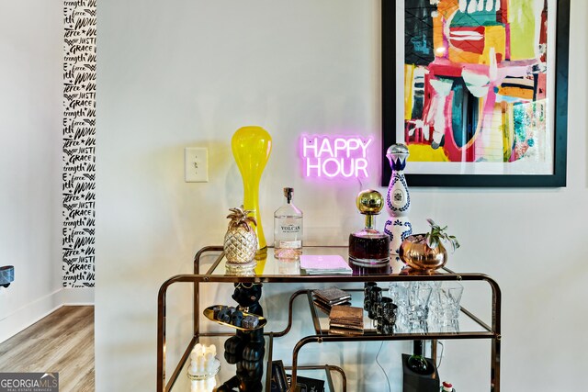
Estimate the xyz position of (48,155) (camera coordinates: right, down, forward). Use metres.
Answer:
(-2.23, -0.37, 2.75)

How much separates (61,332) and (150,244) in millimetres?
2080

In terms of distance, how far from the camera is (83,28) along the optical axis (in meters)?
2.96

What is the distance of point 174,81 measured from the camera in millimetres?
1131

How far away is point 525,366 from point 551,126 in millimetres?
945

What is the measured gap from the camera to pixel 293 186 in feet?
3.76

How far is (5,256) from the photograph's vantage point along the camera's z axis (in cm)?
230

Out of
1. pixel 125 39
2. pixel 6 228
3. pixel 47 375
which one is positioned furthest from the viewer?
pixel 6 228

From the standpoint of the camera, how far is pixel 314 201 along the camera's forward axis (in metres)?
1.15

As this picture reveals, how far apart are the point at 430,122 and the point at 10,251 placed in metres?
3.06

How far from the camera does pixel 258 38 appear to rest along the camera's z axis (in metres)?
1.13

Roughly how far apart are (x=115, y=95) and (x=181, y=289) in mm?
770

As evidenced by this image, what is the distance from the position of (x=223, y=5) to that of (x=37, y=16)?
2.54 meters

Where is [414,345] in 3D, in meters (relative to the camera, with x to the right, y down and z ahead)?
(0.43, 0.54, 1.08)

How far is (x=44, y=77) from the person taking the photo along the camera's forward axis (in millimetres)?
2684

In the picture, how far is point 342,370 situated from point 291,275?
609mm

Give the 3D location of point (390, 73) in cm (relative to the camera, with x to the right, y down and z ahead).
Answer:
(36, -45, 113)

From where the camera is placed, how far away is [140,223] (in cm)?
113

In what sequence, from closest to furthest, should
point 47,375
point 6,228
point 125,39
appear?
point 125,39 < point 47,375 < point 6,228

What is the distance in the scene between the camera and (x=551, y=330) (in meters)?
1.20

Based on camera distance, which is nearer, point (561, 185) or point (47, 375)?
point (561, 185)

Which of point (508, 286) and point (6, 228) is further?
point (6, 228)
